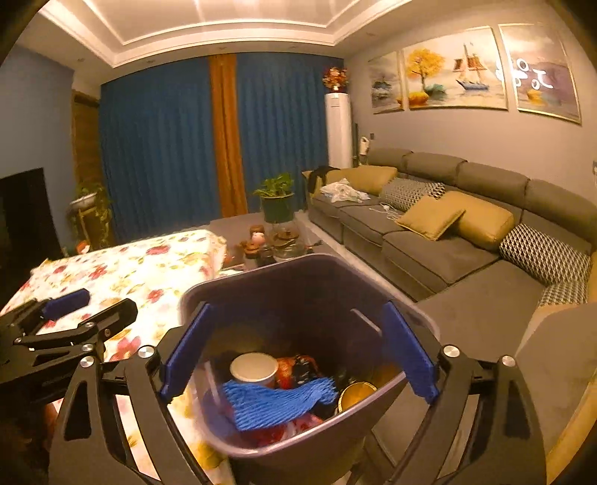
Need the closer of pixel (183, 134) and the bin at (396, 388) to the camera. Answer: the bin at (396, 388)
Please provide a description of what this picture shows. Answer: The picture shows a living room with a sectional sofa, long curtains, framed paintings and a table with a floral cover, with a container of assorted items between the gripper's jaws in the foreground.
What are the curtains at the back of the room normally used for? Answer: They are normally used to block light and provide privacy.
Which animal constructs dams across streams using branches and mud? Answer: The beaver.
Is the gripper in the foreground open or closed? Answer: The gripper is open.
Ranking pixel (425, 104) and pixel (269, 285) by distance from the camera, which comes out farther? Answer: pixel (425, 104)
